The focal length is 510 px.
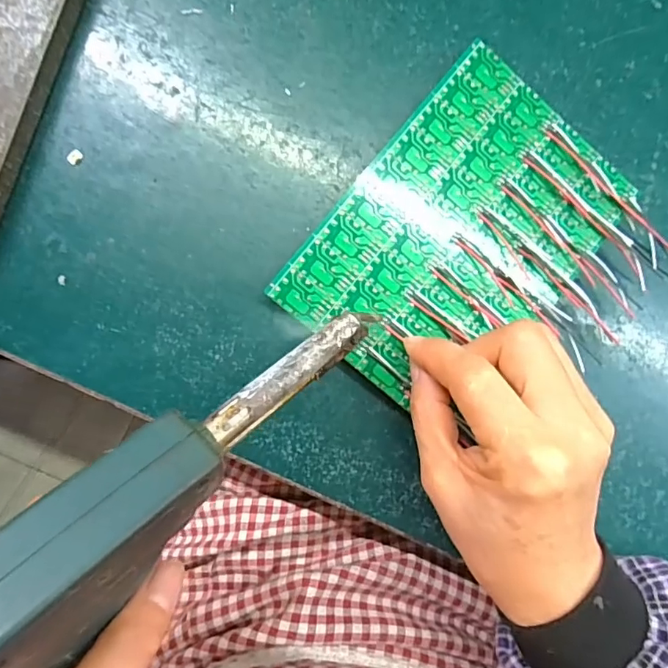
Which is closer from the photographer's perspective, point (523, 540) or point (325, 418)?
point (523, 540)

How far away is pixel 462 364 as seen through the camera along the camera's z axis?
0.681 feet

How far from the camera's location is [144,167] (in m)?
0.255

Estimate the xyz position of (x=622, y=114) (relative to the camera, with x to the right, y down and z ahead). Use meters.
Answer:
(0.161, -0.122, 0.282)

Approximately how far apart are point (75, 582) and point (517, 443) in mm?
145

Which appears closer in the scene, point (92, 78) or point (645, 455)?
point (92, 78)

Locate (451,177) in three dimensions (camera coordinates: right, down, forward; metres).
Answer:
(0.059, -0.079, 0.257)

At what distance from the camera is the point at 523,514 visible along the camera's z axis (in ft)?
0.615

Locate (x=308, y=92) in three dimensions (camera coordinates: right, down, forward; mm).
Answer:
(-13, -125, 262)

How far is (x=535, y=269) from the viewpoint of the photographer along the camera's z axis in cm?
26.4

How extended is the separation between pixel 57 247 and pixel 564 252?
10.16 inches

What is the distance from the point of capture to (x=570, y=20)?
0.277 metres

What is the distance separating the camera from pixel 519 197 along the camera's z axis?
262mm

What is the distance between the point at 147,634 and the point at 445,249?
208 millimetres

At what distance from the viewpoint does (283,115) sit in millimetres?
260

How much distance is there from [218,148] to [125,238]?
65 mm

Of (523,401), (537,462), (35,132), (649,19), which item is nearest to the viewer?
(537,462)

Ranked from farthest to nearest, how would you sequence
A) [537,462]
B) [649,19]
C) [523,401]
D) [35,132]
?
[649,19] > [35,132] > [523,401] > [537,462]

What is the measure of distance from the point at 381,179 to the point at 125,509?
0.186 metres

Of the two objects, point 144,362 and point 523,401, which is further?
point 144,362

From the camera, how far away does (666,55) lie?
283mm

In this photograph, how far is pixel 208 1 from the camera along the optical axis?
255 mm

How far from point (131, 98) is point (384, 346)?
0.580 ft
